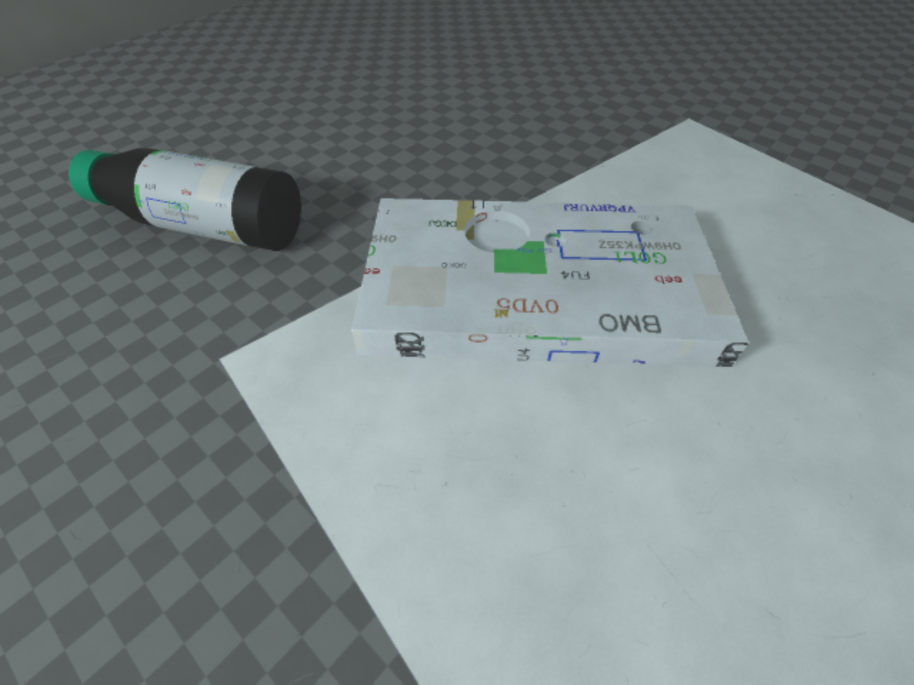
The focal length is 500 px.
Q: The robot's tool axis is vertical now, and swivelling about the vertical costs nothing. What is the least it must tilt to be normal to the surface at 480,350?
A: 90 degrees
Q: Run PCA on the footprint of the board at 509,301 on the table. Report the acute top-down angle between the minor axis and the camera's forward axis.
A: 2 degrees
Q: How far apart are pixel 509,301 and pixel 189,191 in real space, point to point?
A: 177 millimetres
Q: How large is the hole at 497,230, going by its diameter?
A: 35 millimetres
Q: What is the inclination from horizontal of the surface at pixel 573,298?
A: 0 degrees
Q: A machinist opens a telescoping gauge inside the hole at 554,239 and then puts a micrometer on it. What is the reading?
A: 11 millimetres
